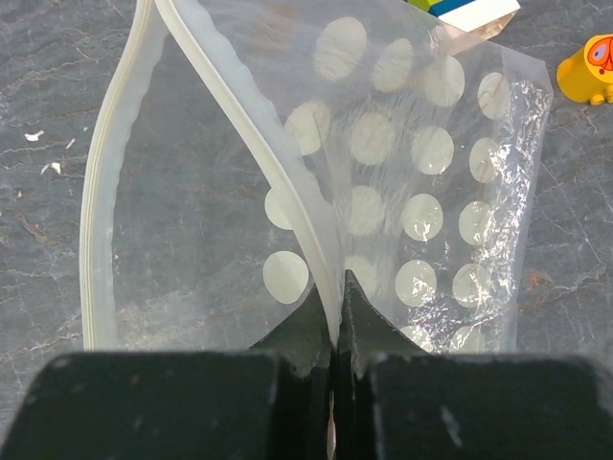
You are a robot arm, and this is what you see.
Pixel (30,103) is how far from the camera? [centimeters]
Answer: 28.1 centimeters
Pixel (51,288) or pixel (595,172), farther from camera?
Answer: Pixel (595,172)
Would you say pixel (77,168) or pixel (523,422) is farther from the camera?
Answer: Pixel (77,168)
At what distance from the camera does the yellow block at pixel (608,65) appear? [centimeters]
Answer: 28.4 centimeters
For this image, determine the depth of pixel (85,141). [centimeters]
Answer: 27.9 centimeters
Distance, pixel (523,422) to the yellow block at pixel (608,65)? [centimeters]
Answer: 35.4 centimeters
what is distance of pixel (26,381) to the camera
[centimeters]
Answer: 25.3 centimeters
